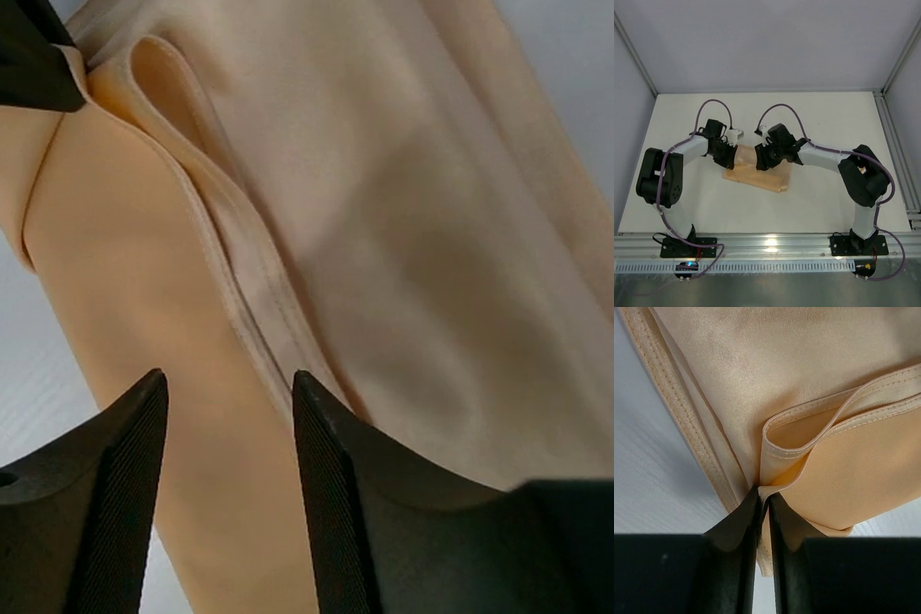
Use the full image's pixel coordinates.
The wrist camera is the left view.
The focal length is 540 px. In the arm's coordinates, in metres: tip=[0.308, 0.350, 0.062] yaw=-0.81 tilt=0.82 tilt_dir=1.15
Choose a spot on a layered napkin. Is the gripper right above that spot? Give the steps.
Layered napkin: at (412, 195)
Where the gripper would land: (268, 355)
Offset right in the picture ≈ 0.045 m
Offset up in the picture ≈ 0.053 m
Picture right, in the arm's axes = (cos(yaw), sin(yaw)) = (cos(-0.81), sin(-0.81)) = (0.689, -0.724)
Picture up, in the arm's axes = (-sin(yaw), cos(yaw)) = (0.724, 0.689)
Move = offset right · picture right + offset up · picture up = 0.045 · (0.689, -0.724) + 0.053 · (0.724, 0.689) = (0.069, 0.004) m
Target = tip + move = (0.308, 0.350) + (0.069, 0.004) = (0.377, 0.354) m
Distance to move = √(0.069² + 0.004²) = 0.069 m
Lined up (within 0.02 m)? 0.069 ≥ 0.02, so no
